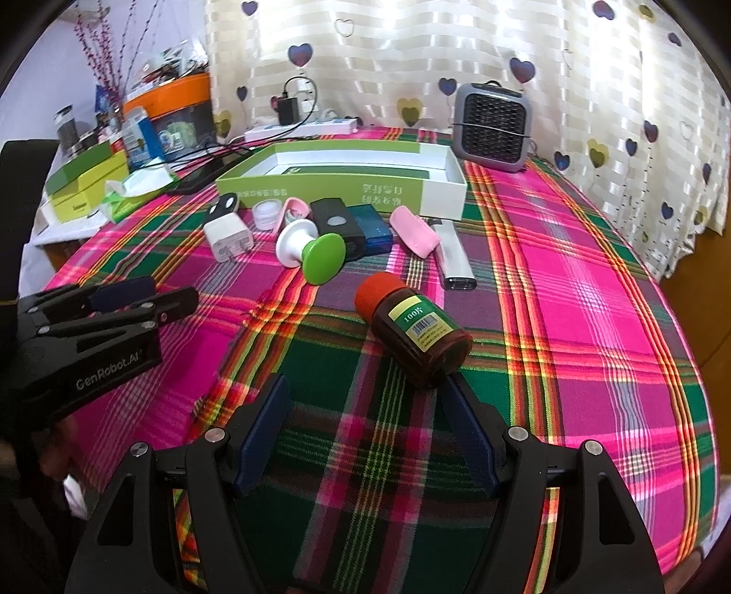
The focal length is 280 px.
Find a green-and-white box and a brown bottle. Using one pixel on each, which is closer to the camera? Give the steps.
Green-and-white box: at (379, 176), depth ≈ 21.3 cm
Brown bottle: at (415, 331), depth ≈ 11.0 cm
Comparison: 11.0 < 21.3
Closer: brown bottle
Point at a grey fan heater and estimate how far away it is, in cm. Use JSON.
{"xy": [493, 116], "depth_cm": 29.8}
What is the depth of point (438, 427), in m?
0.109
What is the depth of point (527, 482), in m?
0.051
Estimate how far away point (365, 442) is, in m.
0.105
